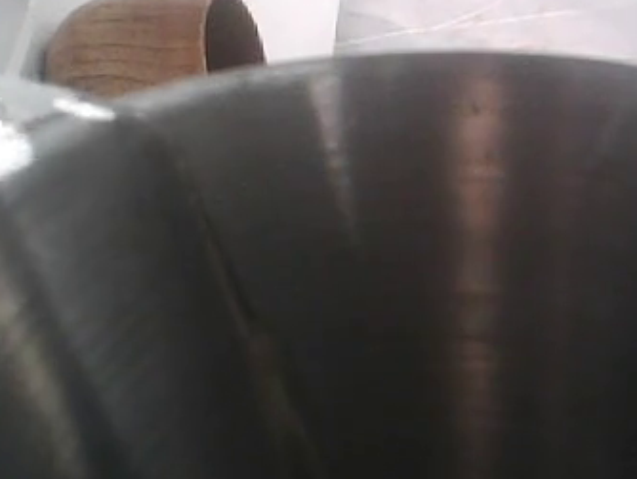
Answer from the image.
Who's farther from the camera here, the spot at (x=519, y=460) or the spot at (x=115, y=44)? the spot at (x=115, y=44)
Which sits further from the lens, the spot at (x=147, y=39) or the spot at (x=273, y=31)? the spot at (x=273, y=31)
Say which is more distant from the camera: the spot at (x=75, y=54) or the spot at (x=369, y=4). the spot at (x=369, y=4)
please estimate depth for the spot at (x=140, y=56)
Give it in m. 0.43 m
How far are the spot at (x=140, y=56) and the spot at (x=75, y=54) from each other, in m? 0.04 m
